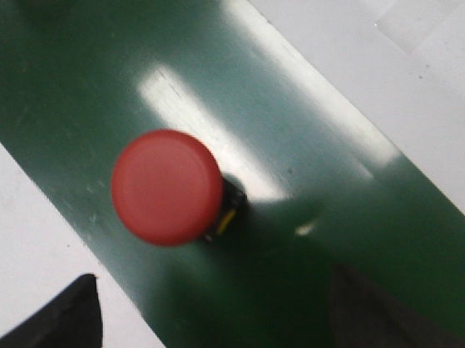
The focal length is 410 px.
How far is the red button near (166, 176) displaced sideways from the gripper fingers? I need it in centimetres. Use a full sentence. Compared with the fingertips, the red button near (166, 176) sits off to the side by 1.5 centimetres to the left.
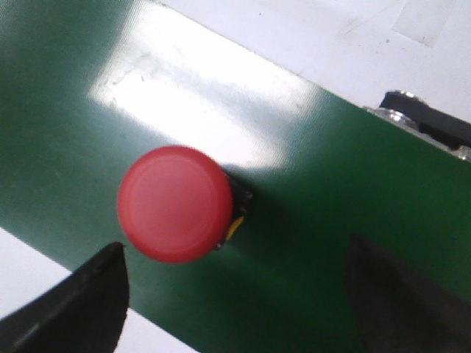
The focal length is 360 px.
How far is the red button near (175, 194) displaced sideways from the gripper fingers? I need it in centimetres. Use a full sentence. Compared with the fingertips, the red button near (175, 194) sits off to the side by 2.1 centimetres to the left.
